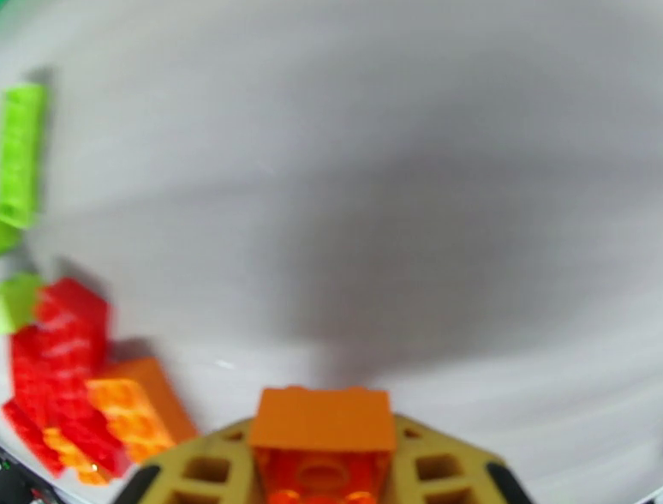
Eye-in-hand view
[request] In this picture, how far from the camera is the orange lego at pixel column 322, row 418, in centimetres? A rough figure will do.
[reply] 7 centimetres
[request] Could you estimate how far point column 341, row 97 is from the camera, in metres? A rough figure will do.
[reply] 0.09 metres
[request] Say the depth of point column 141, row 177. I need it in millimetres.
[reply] 108 millimetres
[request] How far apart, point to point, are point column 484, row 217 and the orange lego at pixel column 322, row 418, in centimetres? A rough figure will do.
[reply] 7 centimetres
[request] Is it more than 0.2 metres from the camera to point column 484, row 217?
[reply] no
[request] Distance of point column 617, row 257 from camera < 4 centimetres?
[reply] no
